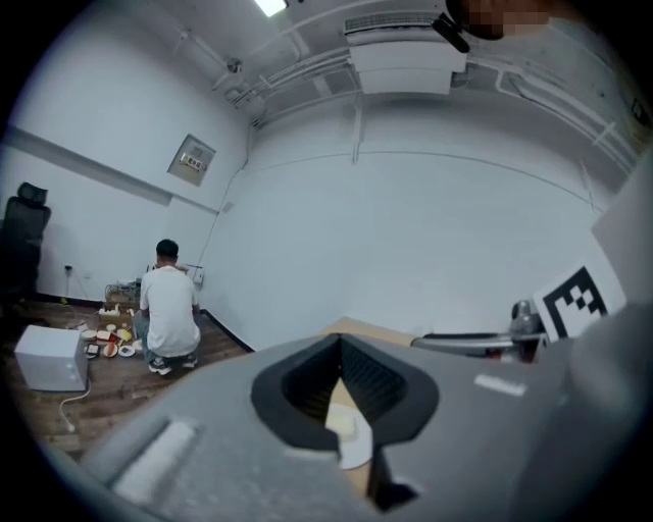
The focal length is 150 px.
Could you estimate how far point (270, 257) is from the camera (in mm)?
1315

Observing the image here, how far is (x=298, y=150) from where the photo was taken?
141.2 cm

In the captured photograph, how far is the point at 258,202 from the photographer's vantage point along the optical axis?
149.8 centimetres

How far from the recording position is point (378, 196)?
103.7 cm

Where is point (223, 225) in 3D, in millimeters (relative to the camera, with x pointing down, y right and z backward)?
(-434, -1321, -1692)

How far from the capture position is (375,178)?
1059mm

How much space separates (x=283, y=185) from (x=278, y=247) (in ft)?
2.104

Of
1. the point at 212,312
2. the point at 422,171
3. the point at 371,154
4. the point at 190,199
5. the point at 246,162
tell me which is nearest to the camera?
the point at 422,171

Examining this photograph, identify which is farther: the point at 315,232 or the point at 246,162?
the point at 246,162

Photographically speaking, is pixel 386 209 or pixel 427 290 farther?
pixel 386 209

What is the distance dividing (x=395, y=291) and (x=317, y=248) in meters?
0.625

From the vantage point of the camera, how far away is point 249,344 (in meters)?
1.286

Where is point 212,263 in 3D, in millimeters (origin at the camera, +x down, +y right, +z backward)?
(41, -1472, -1678)

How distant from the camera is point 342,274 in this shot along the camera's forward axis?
1055 millimetres

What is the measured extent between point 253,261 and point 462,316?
1702mm

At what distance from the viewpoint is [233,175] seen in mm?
1712

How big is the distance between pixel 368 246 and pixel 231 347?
154.2 centimetres
